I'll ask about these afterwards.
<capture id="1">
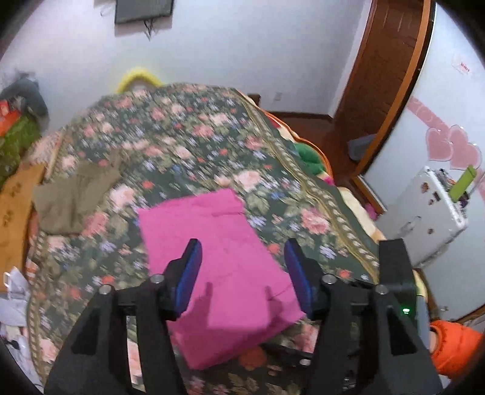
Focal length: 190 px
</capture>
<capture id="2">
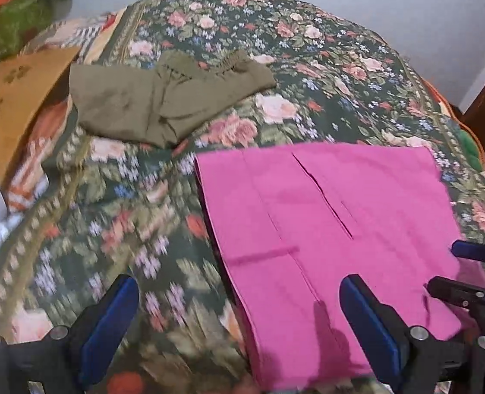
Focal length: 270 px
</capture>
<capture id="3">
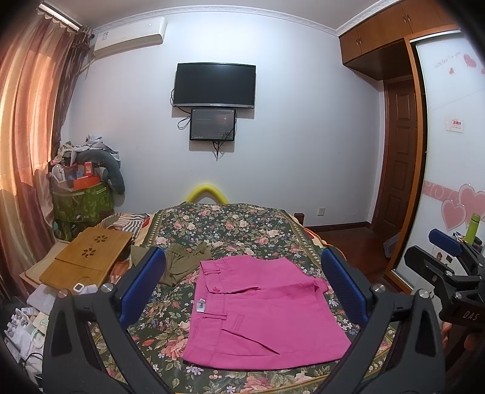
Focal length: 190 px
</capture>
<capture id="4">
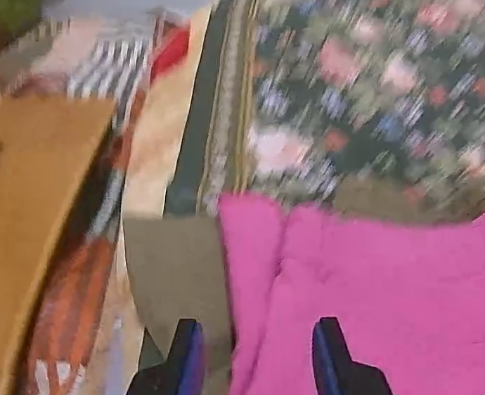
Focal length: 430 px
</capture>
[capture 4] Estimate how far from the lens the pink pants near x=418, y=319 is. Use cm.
23.2
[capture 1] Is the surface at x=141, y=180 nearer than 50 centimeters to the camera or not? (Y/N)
Y
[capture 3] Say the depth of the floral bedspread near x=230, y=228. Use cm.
93.0
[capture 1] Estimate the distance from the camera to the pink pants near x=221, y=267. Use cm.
22.3
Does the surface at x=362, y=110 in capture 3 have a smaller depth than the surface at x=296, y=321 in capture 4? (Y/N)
N
